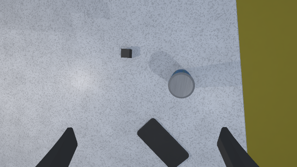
| Euclidean distance to the phone from fingertips | 15.5 inches. |
| gap fingertips the cube | 14.1 inches. |
